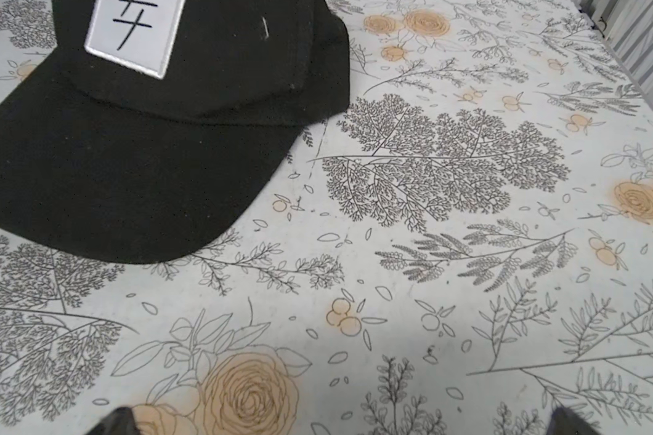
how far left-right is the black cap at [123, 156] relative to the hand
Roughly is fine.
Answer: Something like 11 cm to the left.
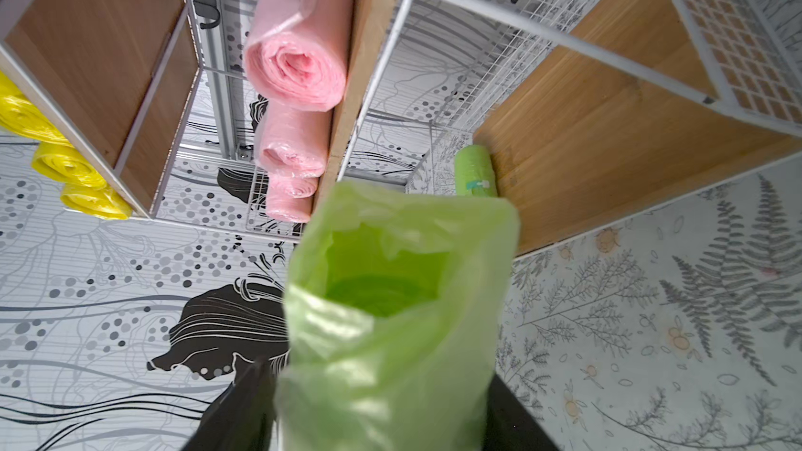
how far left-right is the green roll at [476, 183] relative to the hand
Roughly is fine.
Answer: Something like 13 cm to the right.
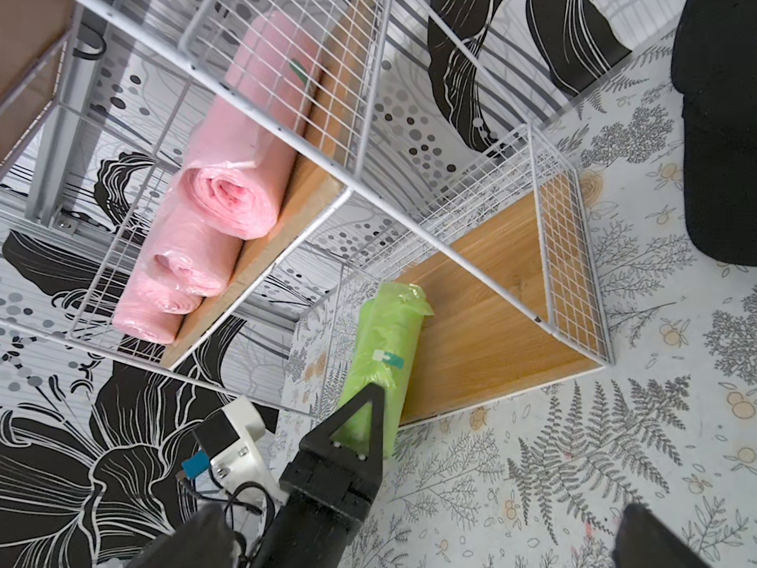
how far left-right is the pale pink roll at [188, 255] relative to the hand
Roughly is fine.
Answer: Something like 14 cm to the left.
